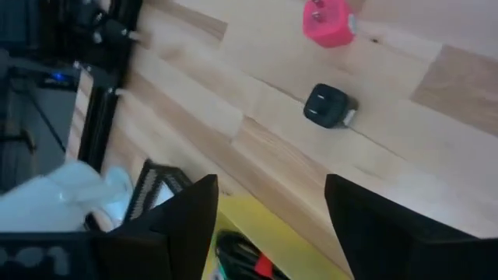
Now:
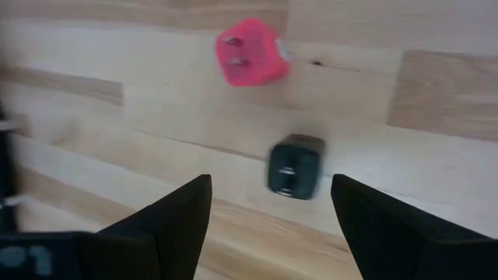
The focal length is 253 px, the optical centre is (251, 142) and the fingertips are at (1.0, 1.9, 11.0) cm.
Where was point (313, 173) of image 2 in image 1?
[339, 113]
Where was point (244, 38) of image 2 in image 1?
[327, 2]
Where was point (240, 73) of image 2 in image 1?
[315, 26]
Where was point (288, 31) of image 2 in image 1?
[362, 11]
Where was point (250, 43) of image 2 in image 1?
[330, 7]
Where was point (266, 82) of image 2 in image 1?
[333, 46]
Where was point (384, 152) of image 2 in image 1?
[401, 120]
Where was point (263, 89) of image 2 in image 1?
[329, 51]
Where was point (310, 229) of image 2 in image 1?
[322, 167]
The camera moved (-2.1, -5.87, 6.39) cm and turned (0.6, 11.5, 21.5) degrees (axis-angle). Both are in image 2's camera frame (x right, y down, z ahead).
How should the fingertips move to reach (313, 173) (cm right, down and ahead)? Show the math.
In image 1: (339, 113)
Lens distortion: small
Corrected for the turn = (339, 113) rotated by (-0.6, -11.5, -21.5) degrees = (271, 97)
Parallax in y = 97 − 173 = -76 px
Pixels from centre = 97 − 142 = -45 px
Depth = (focal length × move down − pixels from centre × move ahead) / parallax = (253 × (-5.87) − (-45) × 6.39) / (-76) = (-1485.11 − (-287.55)) / (-76) = -1197.56 / (-76) = 15.8 cm
Right of the camera = (x − centre x) × depth / focal length = (313 − 251) × 15.8 / 253 = 3.9 cm
Down from the camera = (y − centre y) × depth / focal length = (173 − 142) × 15.8 / 253 = 1.9 cm
Offset = (right, down, depth) − fingertips = (3.9, 1.9, 15.8) − (1.0, 1.9, 11.0) = (2.9, 0.0, 4.8) cm
Between the fingers? no
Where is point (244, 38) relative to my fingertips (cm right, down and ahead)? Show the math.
In image 1: (327, 2)
Lens distortion: small
Corrected for the turn = (327, 2) rotated by (-0.6, -11.5, -21.5) degrees = (221, 0)
Parallax in y = 0 − 38 = -38 px
Pixels from centre = 0 − 142 = -142 px
Depth = (focal length × move down − pixels from centre × move ahead) / parallax = (253 × (-5.87) − (-142) × 6.39) / (-38) = (-1485.11 − (-907.38)) / (-38) = -577.73 / (-38) = 15.2 cm
Right of the camera = (x − centre x) × depth / focal length = (244 − 251) × 15.2 / 253 = -0.4 cm
Down from the camera = (y − centre y) × depth / focal length = (38 − 142) × 15.2 / 253 = -6.2 cm
Offset = (right, down, depth) − fingertips = (-0.4, -6.2, 15.2) − (1.0, 1.9, 11.0) = (-1.4, -8.1, 4.2) cm
Between the fingers? no
